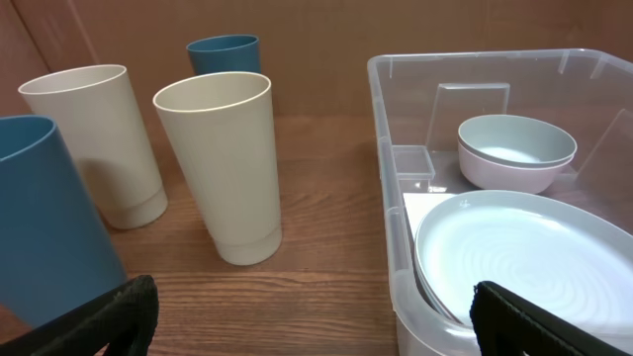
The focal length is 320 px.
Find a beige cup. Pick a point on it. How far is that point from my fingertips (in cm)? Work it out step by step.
Where the fingertips would meet: pixel (314, 292), depth ~ 9.5 cm
Beige cup: pixel (225, 172), depth ~ 24.5 cm
Ahead = object depth - fingertip depth = 24.5 - 9.5 = 15.0 cm
Right of the fingertips ~ -7.0 cm
Down from the fingertips ~ -3.9 cm
Straight-line distance = sqrt(ahead**2 + right**2 + down**2) = sqrt(15.0**2 + (-7.0)**2 + (-3.9)**2) = 17.0 cm
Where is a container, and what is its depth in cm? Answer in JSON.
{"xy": [564, 87], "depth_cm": 40.6}
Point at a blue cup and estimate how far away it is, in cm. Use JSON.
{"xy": [60, 263], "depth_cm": 21.9}
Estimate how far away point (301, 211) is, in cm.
38.1
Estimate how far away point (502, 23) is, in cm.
51.1
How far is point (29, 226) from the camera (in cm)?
19.8
